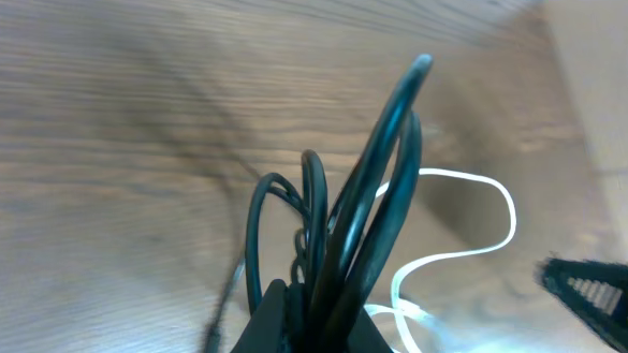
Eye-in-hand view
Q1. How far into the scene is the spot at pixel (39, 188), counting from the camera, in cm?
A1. about 24.6 centimeters

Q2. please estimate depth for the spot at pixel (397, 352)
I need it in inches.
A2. about 14.6 inches

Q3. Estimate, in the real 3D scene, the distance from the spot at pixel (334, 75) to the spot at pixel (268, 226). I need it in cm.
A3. about 20.0 centimeters

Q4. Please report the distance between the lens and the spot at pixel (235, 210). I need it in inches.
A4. about 12.4 inches

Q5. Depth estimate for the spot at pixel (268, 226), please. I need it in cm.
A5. about 32.9 centimeters

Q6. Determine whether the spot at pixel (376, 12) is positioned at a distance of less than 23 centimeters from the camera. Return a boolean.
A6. false

